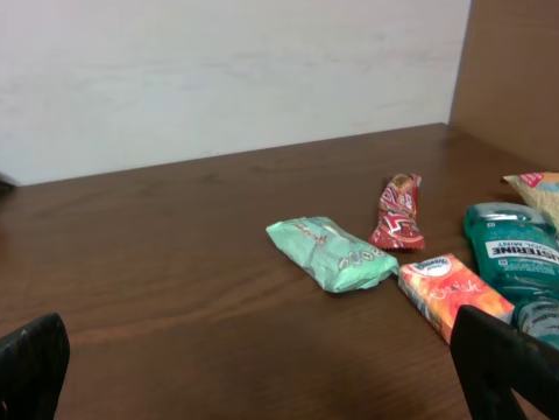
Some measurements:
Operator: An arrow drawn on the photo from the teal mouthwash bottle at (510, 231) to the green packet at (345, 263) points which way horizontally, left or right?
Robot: Left.
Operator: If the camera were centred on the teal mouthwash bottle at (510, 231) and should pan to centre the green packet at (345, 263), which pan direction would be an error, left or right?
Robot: Right.
